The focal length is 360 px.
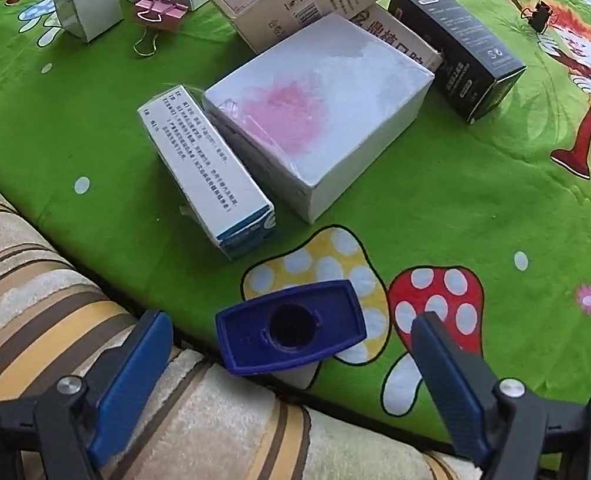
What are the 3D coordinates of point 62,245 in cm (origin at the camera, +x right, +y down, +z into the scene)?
(-11.8, 0.5, 15.5)

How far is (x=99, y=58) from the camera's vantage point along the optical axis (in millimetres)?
191

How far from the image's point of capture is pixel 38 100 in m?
0.180

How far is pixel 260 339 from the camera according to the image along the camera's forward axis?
0.122 meters

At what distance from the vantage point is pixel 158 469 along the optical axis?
0.271 ft

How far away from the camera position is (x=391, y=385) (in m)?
0.140

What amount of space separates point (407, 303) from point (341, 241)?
0.040m

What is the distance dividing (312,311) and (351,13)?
0.521ft

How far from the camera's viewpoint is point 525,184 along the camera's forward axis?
0.174 m

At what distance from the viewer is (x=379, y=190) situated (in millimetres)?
168

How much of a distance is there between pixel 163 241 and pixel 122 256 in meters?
0.022

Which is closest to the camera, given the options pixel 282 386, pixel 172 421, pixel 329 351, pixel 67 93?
pixel 172 421

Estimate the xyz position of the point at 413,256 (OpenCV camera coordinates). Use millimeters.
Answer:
(54, 8, 158)

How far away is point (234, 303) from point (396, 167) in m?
0.101

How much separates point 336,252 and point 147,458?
11.1cm

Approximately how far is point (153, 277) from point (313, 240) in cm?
7.3

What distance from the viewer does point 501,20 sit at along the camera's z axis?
22.9cm

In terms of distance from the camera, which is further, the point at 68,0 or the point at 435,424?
the point at 68,0

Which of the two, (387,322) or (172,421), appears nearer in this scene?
(172,421)

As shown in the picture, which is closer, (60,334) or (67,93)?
(60,334)

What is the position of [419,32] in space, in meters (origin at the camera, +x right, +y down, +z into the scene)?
(0.072, -0.117, 0.172)

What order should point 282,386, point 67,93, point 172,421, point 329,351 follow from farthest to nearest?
1. point 67,93
2. point 282,386
3. point 329,351
4. point 172,421

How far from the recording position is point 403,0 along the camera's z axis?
0.168m
